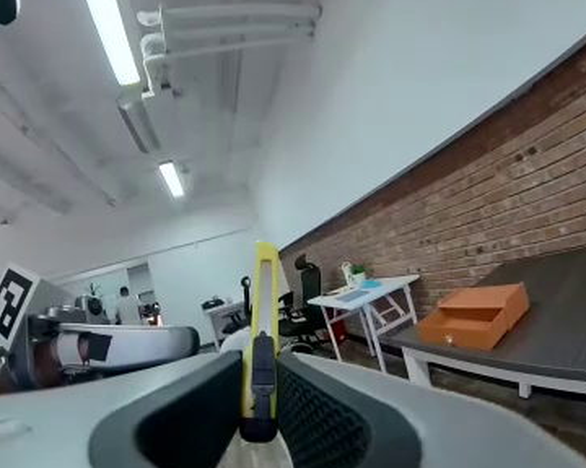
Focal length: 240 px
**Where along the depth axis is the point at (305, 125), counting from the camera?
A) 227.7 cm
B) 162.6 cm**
A)

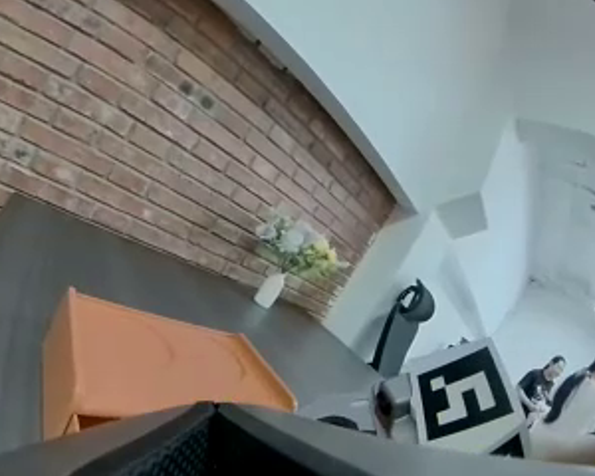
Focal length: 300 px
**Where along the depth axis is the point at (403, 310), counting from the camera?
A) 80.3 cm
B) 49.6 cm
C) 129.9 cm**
C)

